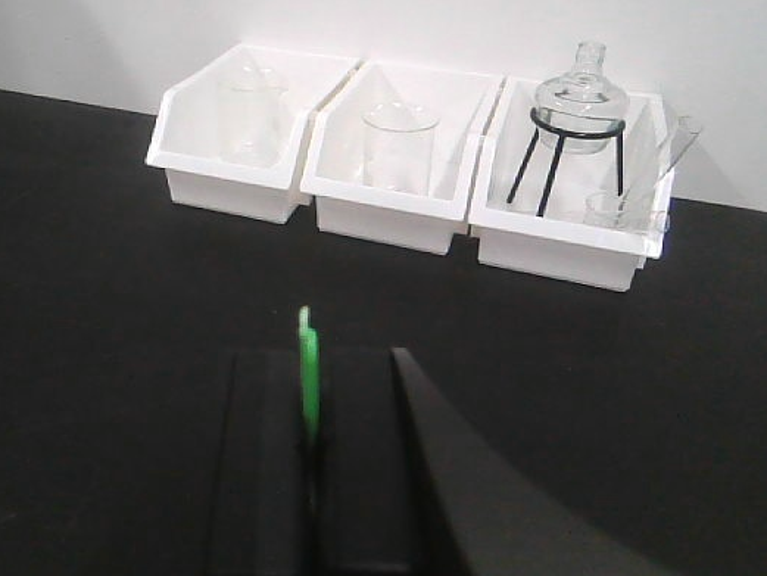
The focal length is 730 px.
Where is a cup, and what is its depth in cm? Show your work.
Position in the image: (398, 130)
Edges: (364, 141), (431, 151)
Size in the image = √((431 - 364)² + (151 - 141)²) = 68 px
Real size ≈ 6.6 cm
Distance from the camera = focal length · real size / size in the image = 730 · 6.6 / 68 = 70.9 cm
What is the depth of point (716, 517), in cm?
44.1
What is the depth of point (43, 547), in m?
0.42
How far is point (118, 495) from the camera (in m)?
0.45
